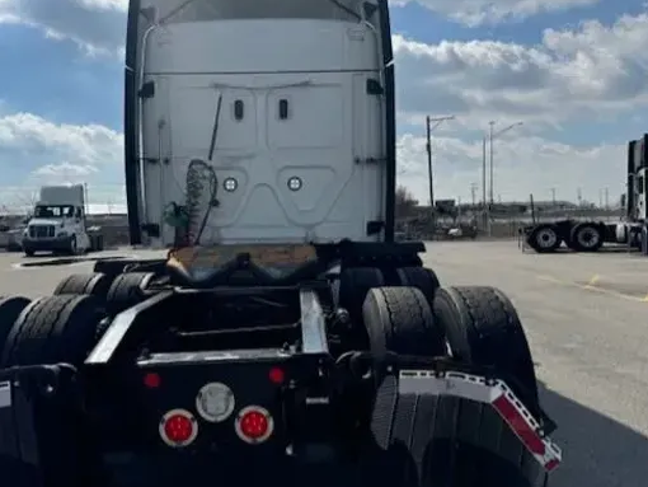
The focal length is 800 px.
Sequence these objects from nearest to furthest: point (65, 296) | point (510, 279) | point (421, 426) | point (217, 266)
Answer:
point (421, 426) < point (65, 296) < point (217, 266) < point (510, 279)

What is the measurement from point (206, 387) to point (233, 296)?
1.85 meters

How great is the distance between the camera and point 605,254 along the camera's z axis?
28.3 m

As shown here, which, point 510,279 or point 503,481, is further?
point 510,279

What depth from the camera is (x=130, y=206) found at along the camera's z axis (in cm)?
622

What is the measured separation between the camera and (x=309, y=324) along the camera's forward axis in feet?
12.5

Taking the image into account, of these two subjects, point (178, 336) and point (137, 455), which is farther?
point (178, 336)

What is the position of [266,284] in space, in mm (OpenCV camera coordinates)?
(-389, 273, 5390)

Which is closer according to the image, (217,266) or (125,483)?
(125,483)

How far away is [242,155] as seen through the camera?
6.19 metres

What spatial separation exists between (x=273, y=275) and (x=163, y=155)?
1.51 m

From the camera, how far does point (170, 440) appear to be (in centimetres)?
334

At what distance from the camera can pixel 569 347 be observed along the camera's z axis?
887 cm

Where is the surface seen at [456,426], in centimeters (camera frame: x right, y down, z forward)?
(52, 72, 317)

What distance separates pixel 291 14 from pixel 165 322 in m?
2.66

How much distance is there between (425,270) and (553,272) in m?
14.7

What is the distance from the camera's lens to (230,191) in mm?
6227

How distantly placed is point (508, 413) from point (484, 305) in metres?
0.82

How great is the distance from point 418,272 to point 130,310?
2.49m

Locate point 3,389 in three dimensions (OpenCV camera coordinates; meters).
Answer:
(-1.27, 0.58, 3.11)

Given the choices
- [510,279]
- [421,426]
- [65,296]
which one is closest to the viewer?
[421,426]

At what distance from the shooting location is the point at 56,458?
3.33 metres

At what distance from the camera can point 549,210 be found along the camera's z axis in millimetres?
43396
